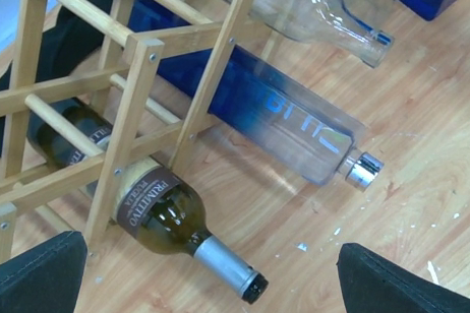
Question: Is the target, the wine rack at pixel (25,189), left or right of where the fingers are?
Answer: left

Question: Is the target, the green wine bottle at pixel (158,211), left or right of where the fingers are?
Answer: left

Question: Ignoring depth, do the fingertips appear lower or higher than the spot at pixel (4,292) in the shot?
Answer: Higher

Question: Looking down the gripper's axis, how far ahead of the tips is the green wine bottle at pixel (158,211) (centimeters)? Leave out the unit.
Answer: 15.8

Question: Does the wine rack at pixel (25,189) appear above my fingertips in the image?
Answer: Yes

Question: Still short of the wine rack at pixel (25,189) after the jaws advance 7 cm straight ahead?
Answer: Yes

